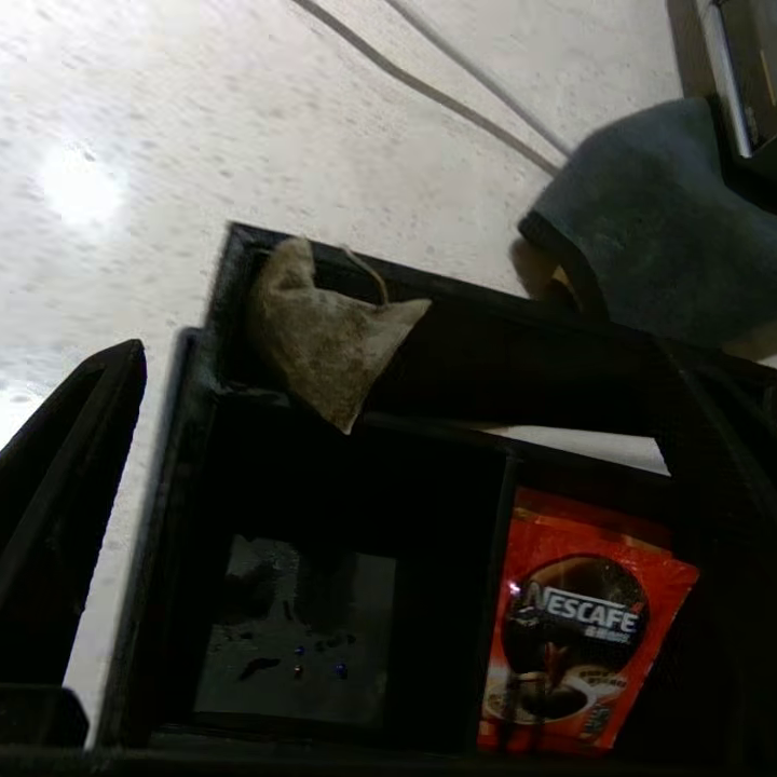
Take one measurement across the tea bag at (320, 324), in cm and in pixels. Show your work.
Physical size ≈ 3.6 cm
Endpoints: (254, 282), (386, 366)
Size in the image = √((386 - 254)² + (366 - 282)²) = 156 px
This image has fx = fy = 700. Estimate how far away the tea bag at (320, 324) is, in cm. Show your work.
Distance = focal length × physical size / size in the image = 700 × 3.6 / 156 = 16.2 cm
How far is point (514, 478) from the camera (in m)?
0.173
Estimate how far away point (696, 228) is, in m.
0.284
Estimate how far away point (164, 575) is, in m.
0.149
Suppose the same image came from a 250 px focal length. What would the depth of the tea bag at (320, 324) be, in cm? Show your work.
Distance = focal length × physical size / size in the image = 250 × 3.6 / 156 = 5.8 cm
